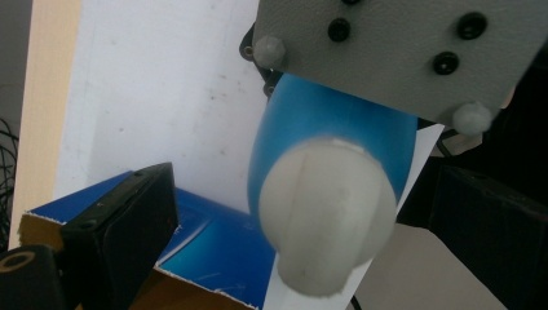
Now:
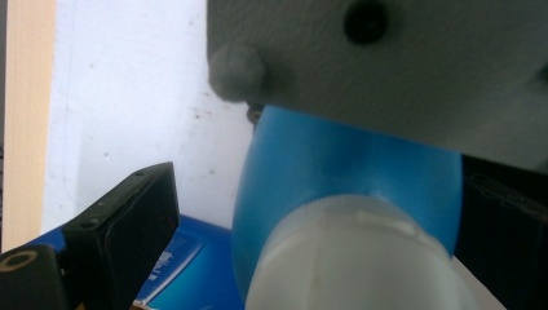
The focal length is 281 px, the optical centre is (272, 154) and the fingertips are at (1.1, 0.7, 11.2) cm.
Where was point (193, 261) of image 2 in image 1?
[201, 234]
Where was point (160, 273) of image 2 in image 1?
[172, 240]
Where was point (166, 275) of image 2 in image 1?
[176, 243]
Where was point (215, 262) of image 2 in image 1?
[222, 237]
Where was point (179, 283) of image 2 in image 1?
[188, 251]
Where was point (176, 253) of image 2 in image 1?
[185, 225]
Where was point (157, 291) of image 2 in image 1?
[168, 255]
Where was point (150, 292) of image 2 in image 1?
[162, 256]
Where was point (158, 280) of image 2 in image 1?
[169, 246]
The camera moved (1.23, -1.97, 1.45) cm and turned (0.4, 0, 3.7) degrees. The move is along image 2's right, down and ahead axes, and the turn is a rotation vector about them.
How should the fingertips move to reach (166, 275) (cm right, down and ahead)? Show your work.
Same point in image 1: (176, 243)
Lens distortion: small
With the camera's turn undone = (176, 243) rotated by (-0.4, 0, -3.7) degrees = (182, 251)
Disparity in y = 251 − 275 = -24 px
Pixels from centre = 251 − 154 = 97 px
Depth = (focal length × move down − pixels from centre × move ahead) ÷ disparity = (281 × (-1.97) − 97 × 1.45) ÷ (-24) = (-553.57 − 140.65) ÷ (-24) = -694.22 ÷ (-24) = 28.9 cm
Right of the camera ≈ -11.1 cm
Down from the camera ≈ 12.6 cm
Offset = (right, down, depth) − fingertips = (-11.1, 12.6, 28.9) − (1.1, 0.7, 11.2) = (-12.2, 11.9, 17.7) cm
Between the fingers? no
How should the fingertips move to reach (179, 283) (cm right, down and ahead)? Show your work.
Same point in image 1: (188, 251)
Lens distortion: small
With the camera's turn undone = (188, 251) rotated by (-0.4, 0, -3.7) degrees = (194, 258)
Disparity in y = 258 − 283 = -25 px
Pixels from centre = 258 − 154 = 104 px
Depth = (focal length × move down − pixels from centre × move ahead) ÷ disparity = (281 × (-1.97) − 104 × 1.45) ÷ (-25) = (-553.57 − 150.8) ÷ (-25) = -704.37 ÷ (-25) = 28.2 cm
Right of the camera ≈ -9.5 cm
Down from the camera ≈ 13.0 cm
Offset = (right, down, depth) − fingertips = (-9.5, 13.0, 28.2) − (1.1, 0.7, 11.2) = (-10.6, 12.3, 17.0) cm
Between the fingers? no
